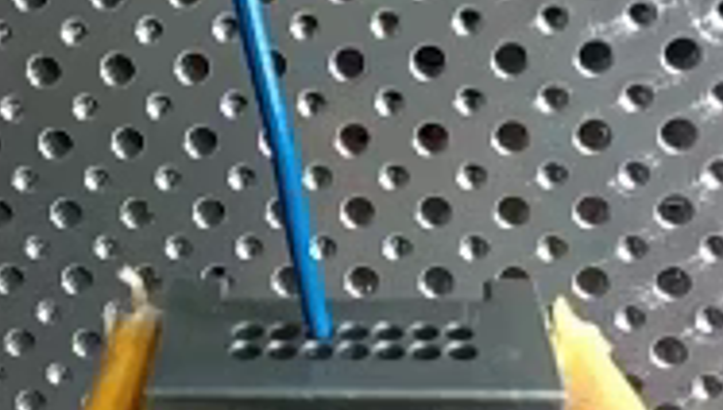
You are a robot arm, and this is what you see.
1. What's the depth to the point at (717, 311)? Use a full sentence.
Relative to the camera, the point at (717, 311) sits at a depth of 30.8 cm.
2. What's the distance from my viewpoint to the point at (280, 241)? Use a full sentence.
The point at (280, 241) sits 31.2 cm from the camera.
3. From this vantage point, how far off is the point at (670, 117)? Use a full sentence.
The distance from the camera to the point at (670, 117) is 28.7 cm.
